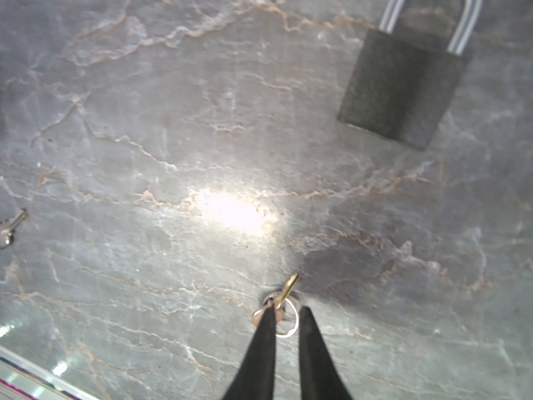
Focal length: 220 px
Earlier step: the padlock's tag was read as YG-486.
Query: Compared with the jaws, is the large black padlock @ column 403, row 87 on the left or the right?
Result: Right
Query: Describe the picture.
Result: A gripper reaches toward a gold-coloured key with a ring on a grey marbled surface, with a dark padlock at the upper right and another small key-like item at the left edge.
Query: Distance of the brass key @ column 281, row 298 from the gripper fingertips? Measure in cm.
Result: 2 cm
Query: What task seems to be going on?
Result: Picking up a key
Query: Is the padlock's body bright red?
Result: No, it's dark grey or black.
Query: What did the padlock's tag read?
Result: The padlock's tag read YG-486.
